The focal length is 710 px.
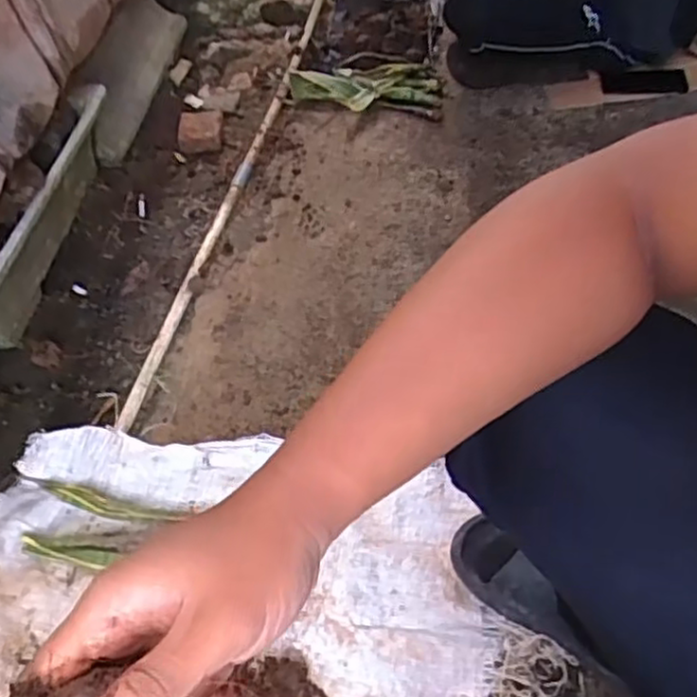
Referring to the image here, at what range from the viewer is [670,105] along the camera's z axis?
1.322 meters

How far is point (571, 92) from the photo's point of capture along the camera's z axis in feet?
4.341

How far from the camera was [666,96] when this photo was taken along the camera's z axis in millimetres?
1323

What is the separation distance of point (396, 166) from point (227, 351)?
483 millimetres

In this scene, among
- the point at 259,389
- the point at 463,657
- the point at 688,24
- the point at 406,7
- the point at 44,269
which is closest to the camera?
the point at 463,657

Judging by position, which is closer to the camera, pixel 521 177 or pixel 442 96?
pixel 521 177

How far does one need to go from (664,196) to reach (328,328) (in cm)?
72.9

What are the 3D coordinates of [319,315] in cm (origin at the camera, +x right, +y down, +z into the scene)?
(-4.4, -5.0, 108.2)

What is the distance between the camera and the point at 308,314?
3.556ft

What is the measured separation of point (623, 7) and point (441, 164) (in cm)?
41.8

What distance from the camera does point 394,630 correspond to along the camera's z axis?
2.526 feet

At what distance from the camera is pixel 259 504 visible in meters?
0.312

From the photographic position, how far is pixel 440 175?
1.248 m

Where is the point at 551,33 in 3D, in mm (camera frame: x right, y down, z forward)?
(352, -546, 1233)

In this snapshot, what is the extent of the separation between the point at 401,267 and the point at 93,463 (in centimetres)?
53.3

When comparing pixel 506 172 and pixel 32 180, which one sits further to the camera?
pixel 506 172

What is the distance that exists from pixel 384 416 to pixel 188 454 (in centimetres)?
64.5

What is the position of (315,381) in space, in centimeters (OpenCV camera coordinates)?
(-4.6, 4.6, 100.2)

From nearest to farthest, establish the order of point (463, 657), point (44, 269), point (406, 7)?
point (463, 657), point (44, 269), point (406, 7)

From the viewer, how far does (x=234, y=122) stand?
141.0cm

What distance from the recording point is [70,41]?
3.361 ft

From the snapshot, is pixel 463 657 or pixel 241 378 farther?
pixel 241 378

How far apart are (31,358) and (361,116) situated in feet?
2.478
